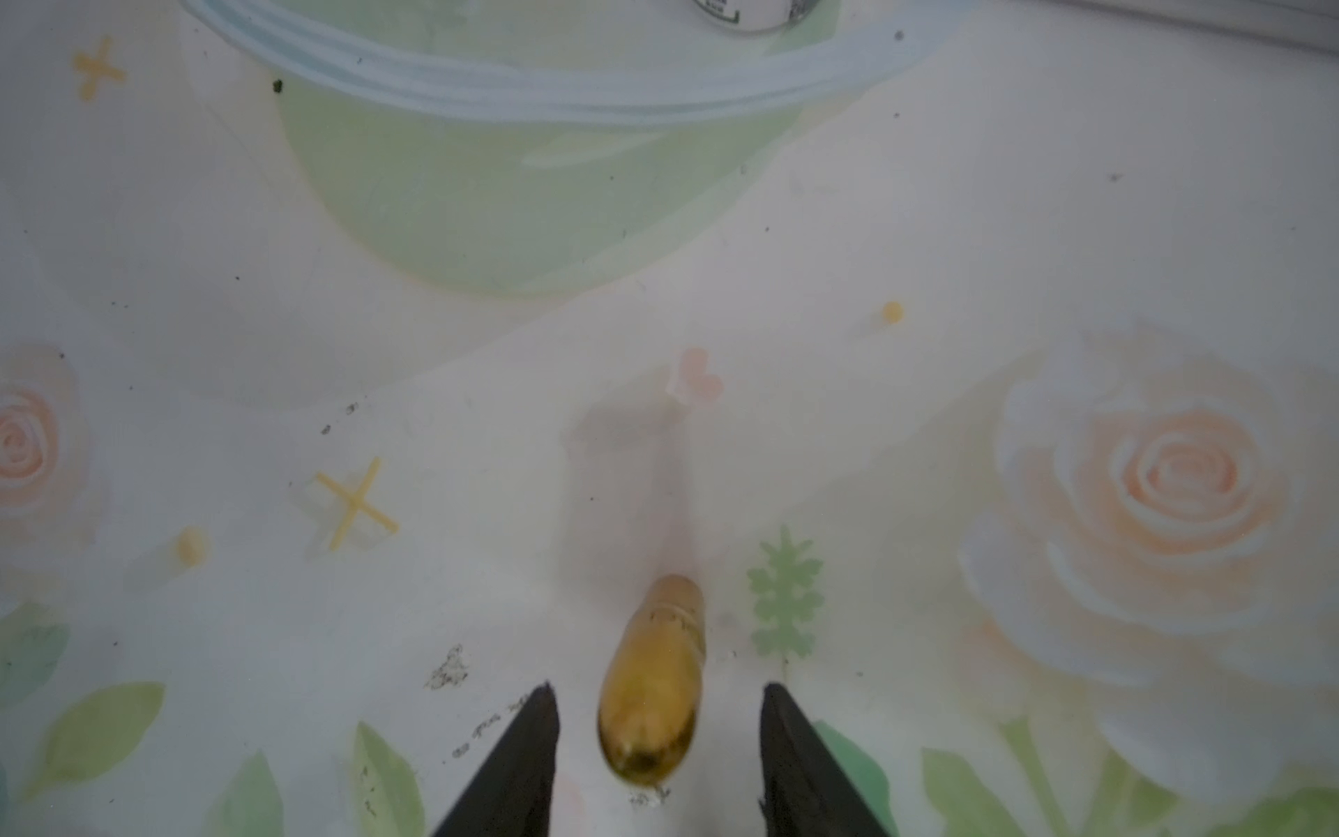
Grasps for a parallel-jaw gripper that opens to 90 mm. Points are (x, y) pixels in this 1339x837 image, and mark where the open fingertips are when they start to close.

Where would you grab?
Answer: [[593, 709], [730, 608]]

